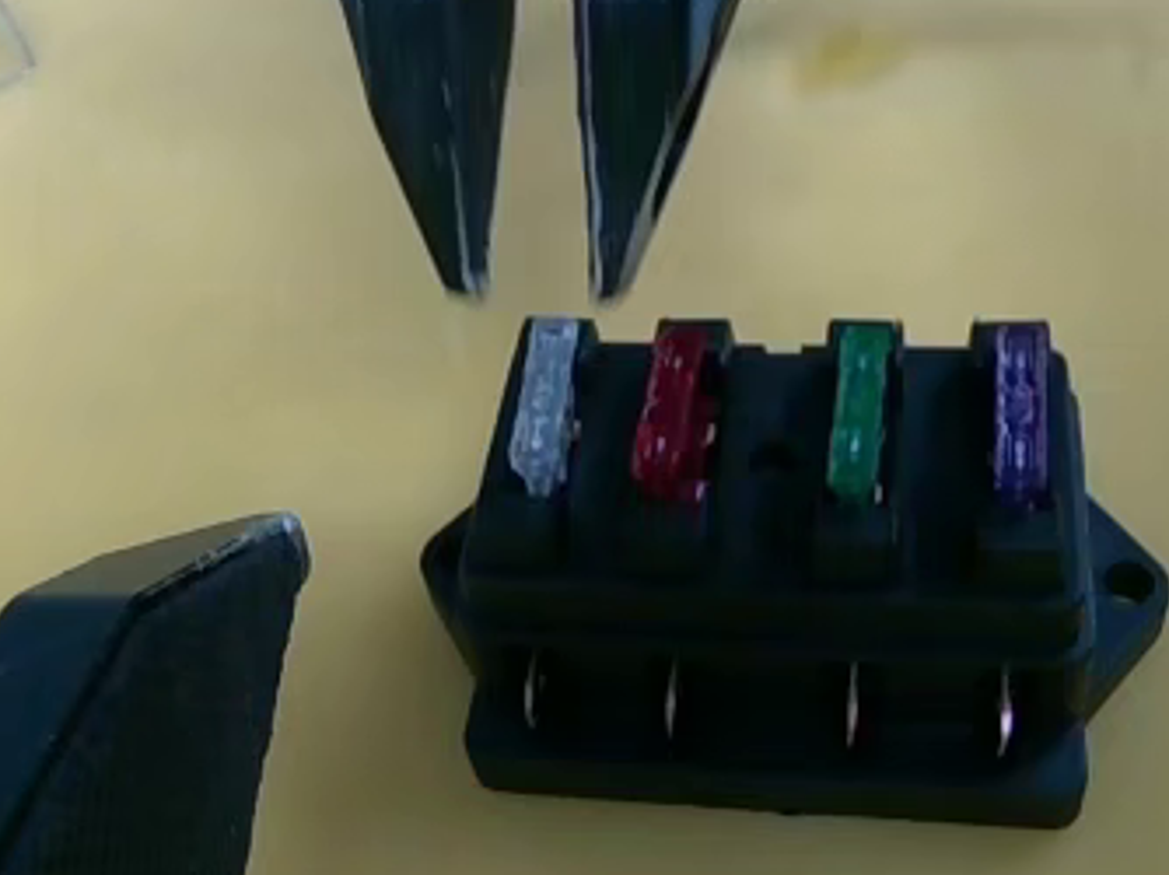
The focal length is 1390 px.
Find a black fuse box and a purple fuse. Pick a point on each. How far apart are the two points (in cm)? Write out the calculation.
Black fuse box: pixel (743, 635), depth: about 12.8 cm
Purple fuse: pixel (1023, 344), depth: about 13.1 cm
Difference across the image: about 3.8 cm
Depth difference = 13.1 - 12.8 = 0.3 cm
Total distance = sqrt(difference across the image^2 + depth difference^2) = sqrt(3.8^2 + 0.3^2) = 3.8 cm
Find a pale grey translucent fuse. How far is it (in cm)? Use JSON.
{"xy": [540, 449], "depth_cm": 13.2}
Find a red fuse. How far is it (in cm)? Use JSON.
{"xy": [673, 449], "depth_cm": 12.9}
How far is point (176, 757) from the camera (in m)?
0.078
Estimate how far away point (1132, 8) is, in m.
0.217
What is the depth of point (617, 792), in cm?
14.2
